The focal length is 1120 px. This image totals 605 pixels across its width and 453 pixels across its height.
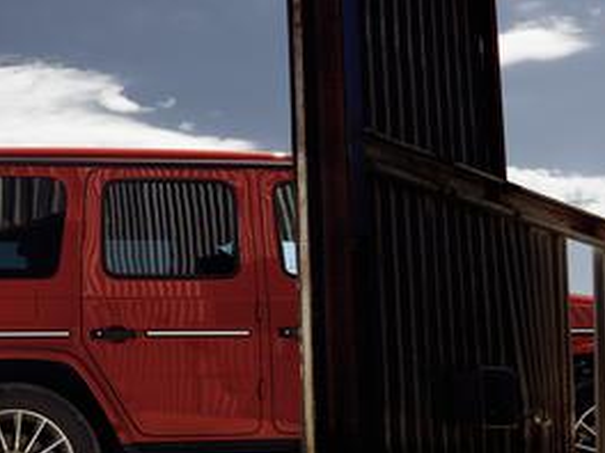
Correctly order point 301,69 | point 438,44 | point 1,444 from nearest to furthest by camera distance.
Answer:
point 301,69 < point 438,44 < point 1,444

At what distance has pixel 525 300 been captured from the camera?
202 inches

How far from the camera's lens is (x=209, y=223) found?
6.67 metres

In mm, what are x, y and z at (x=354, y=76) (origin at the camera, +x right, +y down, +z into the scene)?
(180, -538, 4081)

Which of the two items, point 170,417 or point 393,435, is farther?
point 170,417

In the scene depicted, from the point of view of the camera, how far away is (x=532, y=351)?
5114 millimetres

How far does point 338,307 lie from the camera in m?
3.88

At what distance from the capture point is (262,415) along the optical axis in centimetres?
655

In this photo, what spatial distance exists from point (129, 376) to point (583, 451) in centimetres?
282

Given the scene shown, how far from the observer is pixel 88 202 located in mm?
6487

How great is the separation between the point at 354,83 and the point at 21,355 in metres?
3.05

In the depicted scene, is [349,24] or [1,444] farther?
[1,444]

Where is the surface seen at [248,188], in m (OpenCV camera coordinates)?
(-0.33, -0.23, 6.78)

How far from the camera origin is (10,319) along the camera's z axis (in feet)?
20.5

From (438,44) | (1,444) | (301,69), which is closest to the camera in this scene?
(301,69)

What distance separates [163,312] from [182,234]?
490 millimetres

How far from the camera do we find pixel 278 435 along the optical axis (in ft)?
21.6

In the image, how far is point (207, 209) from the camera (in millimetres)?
6706

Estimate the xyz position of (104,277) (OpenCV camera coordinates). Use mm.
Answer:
(-1144, 300, 6413)

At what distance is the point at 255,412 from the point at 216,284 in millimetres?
774

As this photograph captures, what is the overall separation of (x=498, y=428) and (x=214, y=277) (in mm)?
2301

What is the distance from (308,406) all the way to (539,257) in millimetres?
1923

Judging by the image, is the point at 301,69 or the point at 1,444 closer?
the point at 301,69
